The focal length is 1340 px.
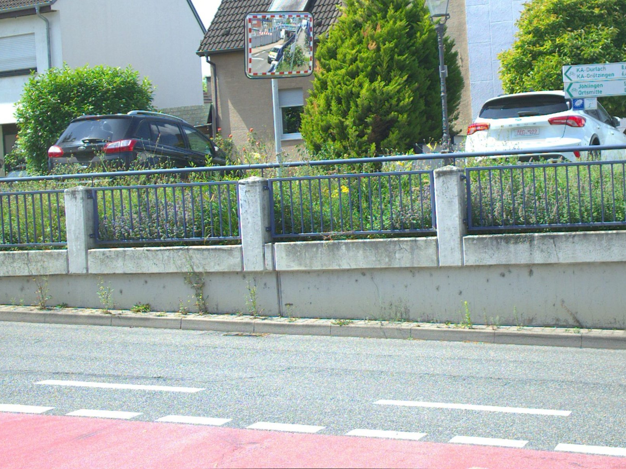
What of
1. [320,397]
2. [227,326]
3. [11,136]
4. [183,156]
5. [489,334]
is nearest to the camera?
[320,397]

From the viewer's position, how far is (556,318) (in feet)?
51.8

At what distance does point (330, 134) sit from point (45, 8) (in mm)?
15018

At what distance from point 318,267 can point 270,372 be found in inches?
181

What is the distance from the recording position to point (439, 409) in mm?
10290

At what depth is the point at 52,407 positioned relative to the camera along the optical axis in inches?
390

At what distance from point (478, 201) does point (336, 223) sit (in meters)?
1.86

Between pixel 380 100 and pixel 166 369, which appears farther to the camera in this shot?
pixel 380 100

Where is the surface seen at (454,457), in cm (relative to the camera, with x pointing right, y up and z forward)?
(88, -137, 830)

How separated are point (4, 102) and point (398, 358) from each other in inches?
1362

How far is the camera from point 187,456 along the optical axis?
811cm

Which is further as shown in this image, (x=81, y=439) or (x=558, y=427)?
(x=558, y=427)

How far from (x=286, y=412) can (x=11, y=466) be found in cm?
262

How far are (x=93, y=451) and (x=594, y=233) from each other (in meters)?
8.74

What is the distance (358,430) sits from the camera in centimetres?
924

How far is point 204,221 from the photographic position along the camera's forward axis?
17.5 m

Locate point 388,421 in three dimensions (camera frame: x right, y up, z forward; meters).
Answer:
(0.54, -1.34, 9.62)

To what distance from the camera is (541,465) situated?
8.12 metres

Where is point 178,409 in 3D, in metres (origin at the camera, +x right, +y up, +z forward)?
(-0.99, -1.29, 9.93)

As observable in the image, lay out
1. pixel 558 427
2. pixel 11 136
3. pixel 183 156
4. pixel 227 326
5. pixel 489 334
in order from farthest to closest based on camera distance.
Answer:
pixel 11 136
pixel 183 156
pixel 227 326
pixel 489 334
pixel 558 427

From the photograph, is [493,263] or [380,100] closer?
[493,263]

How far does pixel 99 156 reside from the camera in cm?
2117

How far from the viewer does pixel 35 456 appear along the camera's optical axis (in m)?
8.05
